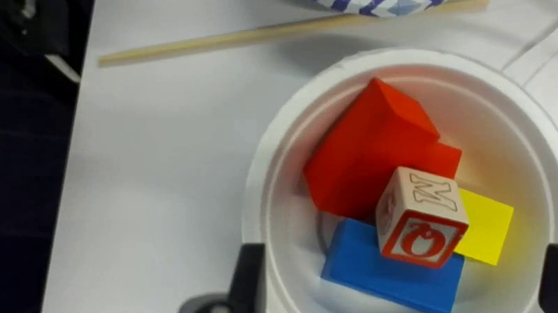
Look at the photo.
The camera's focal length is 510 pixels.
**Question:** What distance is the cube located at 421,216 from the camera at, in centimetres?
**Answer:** Roughly 21.4 cm.

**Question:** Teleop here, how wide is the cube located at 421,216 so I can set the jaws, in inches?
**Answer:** Roughly 1.7 in.

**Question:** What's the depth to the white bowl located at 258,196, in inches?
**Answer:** Roughly 8.4 in.

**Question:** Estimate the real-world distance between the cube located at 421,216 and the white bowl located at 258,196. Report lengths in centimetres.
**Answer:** Roughly 6.9 cm.

